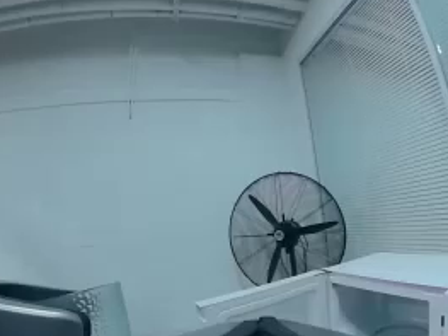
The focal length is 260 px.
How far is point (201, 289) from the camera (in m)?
1.707
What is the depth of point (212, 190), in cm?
183.1
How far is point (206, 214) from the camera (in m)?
1.796
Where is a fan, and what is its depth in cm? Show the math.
Location: (285, 220)
Endpoints: (230, 238), (339, 209)
Apparent size = √((339 - 230)² + (238 - 209)²) = 113 px
Physical size ≈ 70.7 cm
Depth = focal length × physical size / apparent size = 260 × 70.7 / 113 = 162.7 cm
